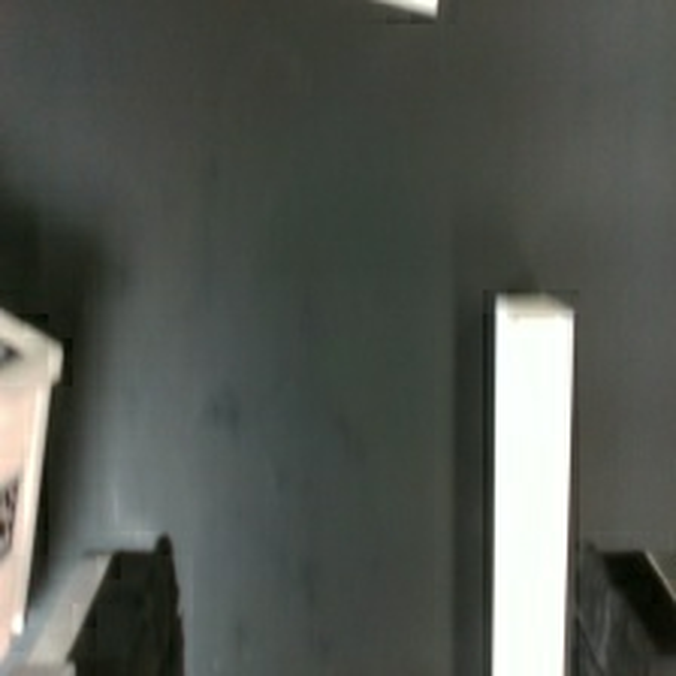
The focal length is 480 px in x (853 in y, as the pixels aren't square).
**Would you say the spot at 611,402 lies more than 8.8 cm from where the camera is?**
Yes.

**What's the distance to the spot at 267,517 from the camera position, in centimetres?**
23 cm.

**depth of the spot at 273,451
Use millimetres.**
222 mm.

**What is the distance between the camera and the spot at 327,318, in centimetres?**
22 cm.

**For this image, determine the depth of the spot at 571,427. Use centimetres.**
22 cm.

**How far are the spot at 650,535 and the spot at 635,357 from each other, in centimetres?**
5 cm.

